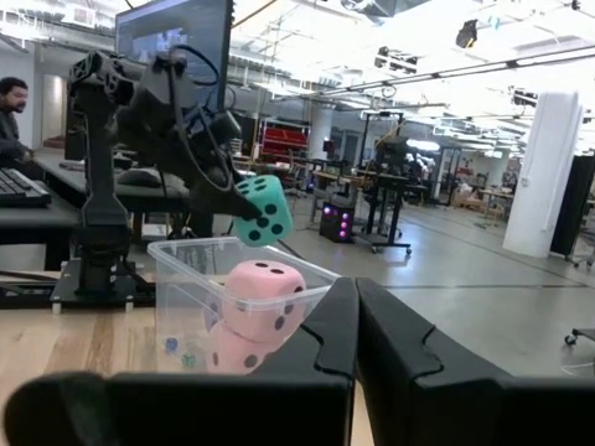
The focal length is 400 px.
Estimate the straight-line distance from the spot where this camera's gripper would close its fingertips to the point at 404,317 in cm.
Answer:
3.1

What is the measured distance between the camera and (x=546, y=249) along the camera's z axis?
221.26 inches

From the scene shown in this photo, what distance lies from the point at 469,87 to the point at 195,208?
650.7 centimetres

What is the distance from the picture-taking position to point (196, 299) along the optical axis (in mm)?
531

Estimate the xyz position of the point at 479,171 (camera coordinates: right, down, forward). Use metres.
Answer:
(3.002, -0.849, 6.482)

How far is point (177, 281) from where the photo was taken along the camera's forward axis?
55.3 cm

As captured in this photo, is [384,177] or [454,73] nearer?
[384,177]

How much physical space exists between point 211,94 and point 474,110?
609.4 cm

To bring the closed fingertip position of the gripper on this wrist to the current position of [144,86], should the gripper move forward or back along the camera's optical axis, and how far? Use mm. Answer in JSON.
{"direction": "forward", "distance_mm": 343}

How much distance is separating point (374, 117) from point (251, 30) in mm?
2173

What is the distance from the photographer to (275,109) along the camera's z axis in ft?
19.818

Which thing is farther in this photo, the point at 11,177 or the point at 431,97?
the point at 431,97

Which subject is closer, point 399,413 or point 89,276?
point 399,413

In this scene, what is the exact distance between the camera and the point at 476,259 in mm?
5254

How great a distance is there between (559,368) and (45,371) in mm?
3000

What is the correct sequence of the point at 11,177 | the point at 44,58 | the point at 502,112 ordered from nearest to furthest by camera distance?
the point at 11,177 < the point at 44,58 < the point at 502,112

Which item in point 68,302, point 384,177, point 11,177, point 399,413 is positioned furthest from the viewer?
point 384,177

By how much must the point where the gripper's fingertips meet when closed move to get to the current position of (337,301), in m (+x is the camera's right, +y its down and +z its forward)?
(-0.007, -0.002, -0.022)

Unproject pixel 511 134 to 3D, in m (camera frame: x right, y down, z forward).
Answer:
(3.401, -1.408, 6.203)

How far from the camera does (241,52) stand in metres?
5.713

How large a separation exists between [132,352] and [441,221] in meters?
6.707

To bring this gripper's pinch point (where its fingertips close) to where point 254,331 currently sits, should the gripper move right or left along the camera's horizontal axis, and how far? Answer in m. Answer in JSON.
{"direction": "left", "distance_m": 0.065}

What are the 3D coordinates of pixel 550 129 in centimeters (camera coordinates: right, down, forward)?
(350.7, -129.4, 535.9)

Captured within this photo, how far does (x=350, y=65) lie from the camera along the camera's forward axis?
5902 mm

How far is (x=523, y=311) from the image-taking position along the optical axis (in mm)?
3538

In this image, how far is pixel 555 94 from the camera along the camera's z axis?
17.222ft

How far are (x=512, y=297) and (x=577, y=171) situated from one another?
2.912 metres
